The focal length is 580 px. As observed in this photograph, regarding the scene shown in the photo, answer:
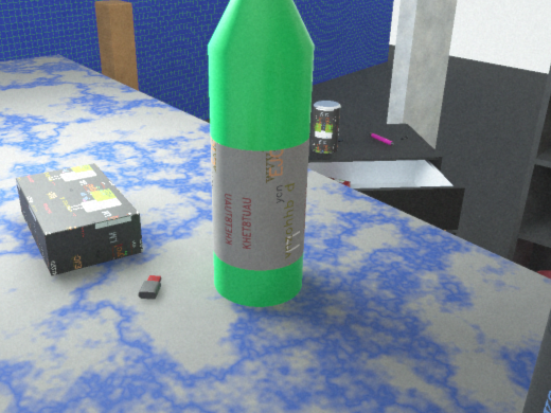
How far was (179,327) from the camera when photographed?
1.668ft

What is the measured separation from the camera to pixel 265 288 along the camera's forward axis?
53.2 cm

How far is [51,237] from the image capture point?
0.559 m

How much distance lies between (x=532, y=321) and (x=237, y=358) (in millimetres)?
268

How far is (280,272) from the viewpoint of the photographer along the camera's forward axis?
53.1 cm

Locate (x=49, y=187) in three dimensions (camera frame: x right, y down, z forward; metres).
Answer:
(-0.264, -0.022, 0.655)

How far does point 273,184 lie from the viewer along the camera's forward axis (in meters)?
0.489

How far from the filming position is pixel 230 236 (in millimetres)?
517

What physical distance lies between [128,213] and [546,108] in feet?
3.623

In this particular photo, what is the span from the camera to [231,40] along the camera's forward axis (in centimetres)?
44.6

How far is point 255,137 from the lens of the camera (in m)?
0.468

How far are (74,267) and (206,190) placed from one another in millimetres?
239

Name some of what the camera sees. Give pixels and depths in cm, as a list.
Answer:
- box [78, 217]: 58.9 cm
- plug [150, 287]: 54.9 cm
- bottle [260, 135]: 46.7 cm

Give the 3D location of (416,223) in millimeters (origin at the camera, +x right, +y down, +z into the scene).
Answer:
(167, 21, 703)
